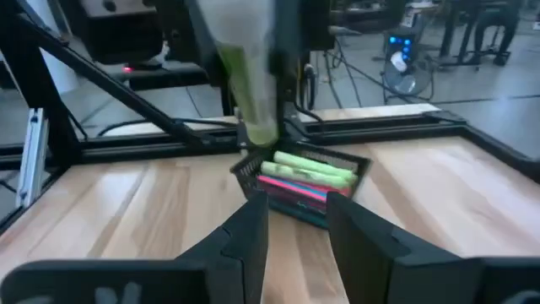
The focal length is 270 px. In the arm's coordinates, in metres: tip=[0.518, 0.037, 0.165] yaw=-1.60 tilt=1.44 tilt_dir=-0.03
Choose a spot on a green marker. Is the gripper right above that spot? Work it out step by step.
Green marker: at (283, 159)
Spot straight below the gripper: below the image
Gap right in the image: about 0.009 m
Gap up in the image: about 0.253 m
Image right, in the arm's axes = (cos(yaw), sin(yaw)) = (cos(-1.60), sin(-1.60)) = (-0.029, -1.000)
Image up, in the arm's axes = (-sin(yaw), cos(yaw)) = (1.000, -0.029)
Move = gap right * image right + gap up * image up = 0.009 * (-0.029, -1.000) + 0.253 * (1.000, -0.029) = (0.253, -0.016) m
New position = tip + move = (0.518, 0.037) + (0.253, -0.016) = (0.771, 0.021) m
Distance to move = sqrt(0.253^2 + (-0.016)^2) = 0.254 m
Lined up (within 0.02 m)? 0.254 >= 0.02, so no
